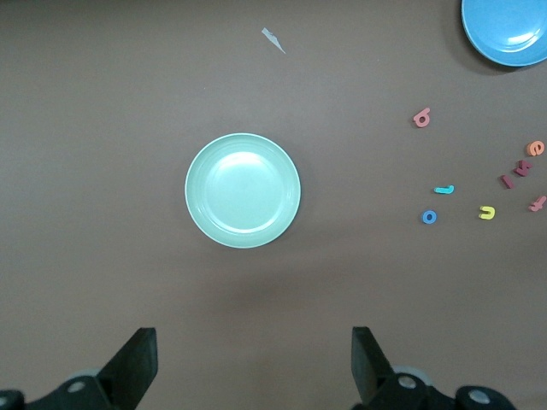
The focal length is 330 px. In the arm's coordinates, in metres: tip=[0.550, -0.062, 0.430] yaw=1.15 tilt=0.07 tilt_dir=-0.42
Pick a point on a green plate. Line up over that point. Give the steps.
Green plate: pixel (244, 190)
Where the gripper would land: (270, 205)
Gap right in the picture ≈ -0.046 m
Gap up in the picture ≈ 0.027 m
Picture right, in the arm's axes = (cos(yaw), sin(yaw)) = (cos(1.15), sin(1.15)) = (0.408, 0.913)
Picture up, in the arm's axes = (-sin(yaw), cos(yaw)) = (-0.913, 0.408)
Move = gap right * picture right + gap up * picture up = -0.046 * (0.408, 0.913) + 0.027 * (-0.913, 0.408) = (-0.043, -0.031) m
Target = tip + move = (0.550, -0.062) + (-0.043, -0.031) = (0.507, -0.093) m
Distance to move = sqrt((-0.043)^2 + (-0.031)^2) = 0.053 m
Lined up before the move (within 0.02 m)? 0.053 >= 0.02, so no
